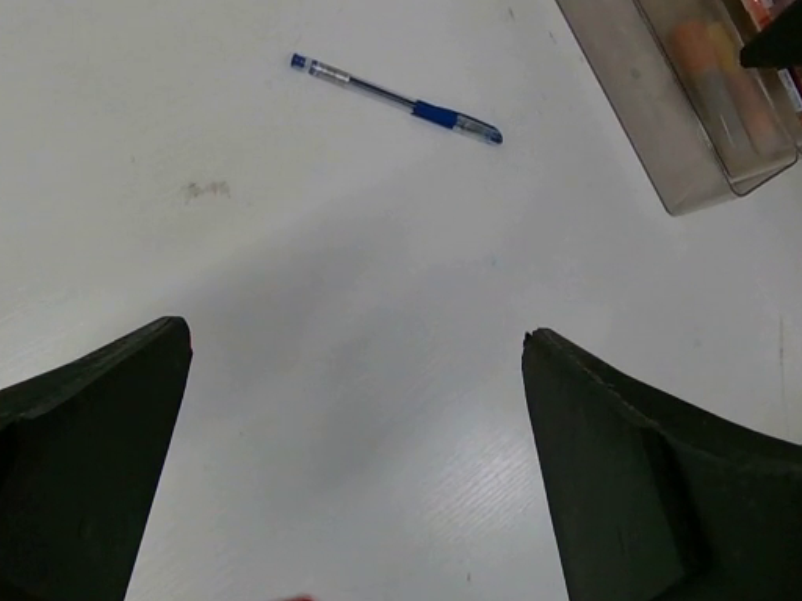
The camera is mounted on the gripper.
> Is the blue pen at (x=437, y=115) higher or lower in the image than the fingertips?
higher
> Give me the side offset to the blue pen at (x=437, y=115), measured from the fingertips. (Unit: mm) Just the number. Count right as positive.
44
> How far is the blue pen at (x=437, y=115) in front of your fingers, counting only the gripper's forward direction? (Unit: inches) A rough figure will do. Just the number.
10
